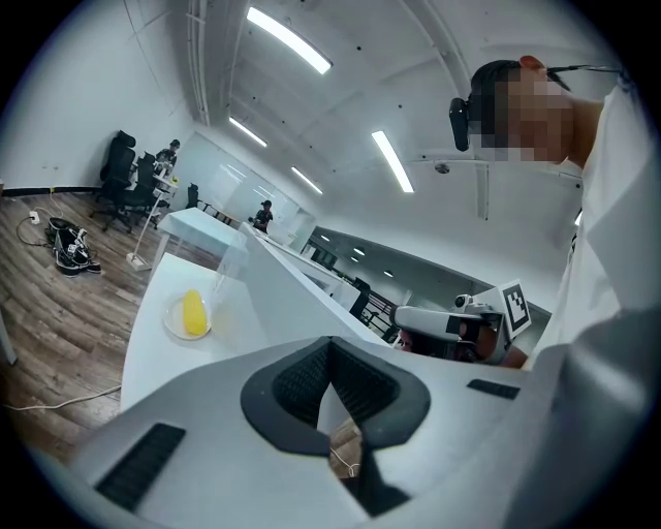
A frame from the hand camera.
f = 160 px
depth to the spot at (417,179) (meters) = 2.91
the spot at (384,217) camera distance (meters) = 4.03
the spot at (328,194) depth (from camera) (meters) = 5.60
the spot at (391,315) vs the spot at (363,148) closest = spot at (391,315)
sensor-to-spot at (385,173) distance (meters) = 3.36
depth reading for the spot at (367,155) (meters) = 3.29
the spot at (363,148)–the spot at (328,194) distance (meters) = 2.60
